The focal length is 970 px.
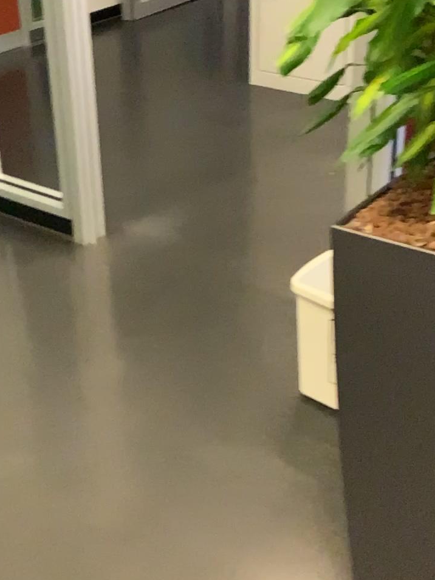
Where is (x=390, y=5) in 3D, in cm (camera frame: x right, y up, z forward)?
(22, 37, 127)

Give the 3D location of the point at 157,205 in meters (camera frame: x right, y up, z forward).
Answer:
(-0.21, 0.29, 3.37)

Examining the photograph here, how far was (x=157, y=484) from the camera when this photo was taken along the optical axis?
2115mm

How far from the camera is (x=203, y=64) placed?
490 cm

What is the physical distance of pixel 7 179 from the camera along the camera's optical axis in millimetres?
3326

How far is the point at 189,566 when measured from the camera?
6.22ft

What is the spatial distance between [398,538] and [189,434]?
0.67 meters

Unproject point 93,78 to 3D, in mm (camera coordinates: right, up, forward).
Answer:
(-569, 977, 4424)

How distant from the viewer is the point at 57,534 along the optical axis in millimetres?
1977

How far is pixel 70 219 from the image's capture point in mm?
3109

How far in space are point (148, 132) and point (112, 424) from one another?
6.50 feet

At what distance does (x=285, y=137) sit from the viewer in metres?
3.93

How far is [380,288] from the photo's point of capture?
58.7 inches

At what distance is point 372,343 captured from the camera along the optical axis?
1.55 m
